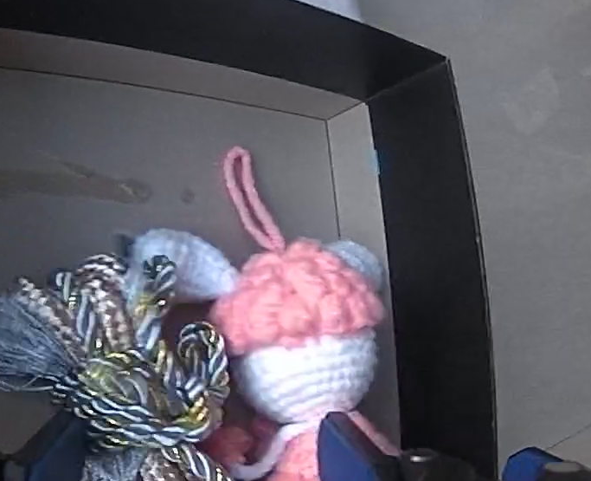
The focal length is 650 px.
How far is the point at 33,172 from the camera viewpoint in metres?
0.184

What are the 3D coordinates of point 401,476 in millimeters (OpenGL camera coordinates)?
(18, -38, -99)

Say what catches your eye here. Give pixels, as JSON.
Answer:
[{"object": "pink doll", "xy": [307, 355]}]

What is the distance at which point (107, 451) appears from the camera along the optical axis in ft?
0.441

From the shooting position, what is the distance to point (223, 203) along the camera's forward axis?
0.224m

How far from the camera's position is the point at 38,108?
0.617ft

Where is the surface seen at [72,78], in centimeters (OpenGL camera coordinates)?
(-7.2, 5.3, -19.7)

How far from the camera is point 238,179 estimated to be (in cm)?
22.8

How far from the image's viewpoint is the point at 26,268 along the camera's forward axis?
0.178 metres

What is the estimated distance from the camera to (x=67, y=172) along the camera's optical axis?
191 millimetres

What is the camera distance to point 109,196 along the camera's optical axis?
0.198 m
